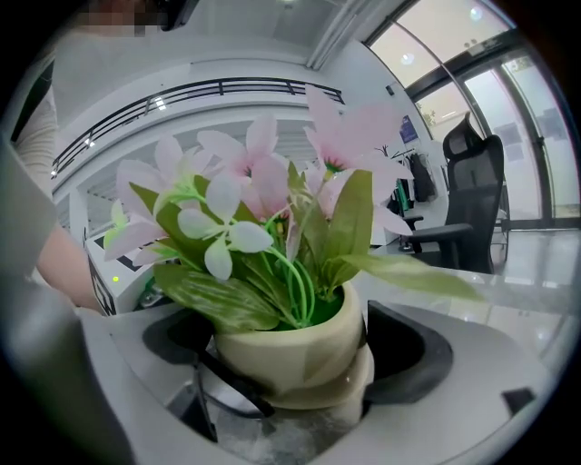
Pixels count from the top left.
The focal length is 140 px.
front-most of point (190, 128), point (379, 240)	point (190, 128)
front-most of point (408, 183), point (207, 115)	point (207, 115)
point (379, 240) to point (207, 115) straight line	3.40m
range point (408, 183) to point (190, 128)	3.13m
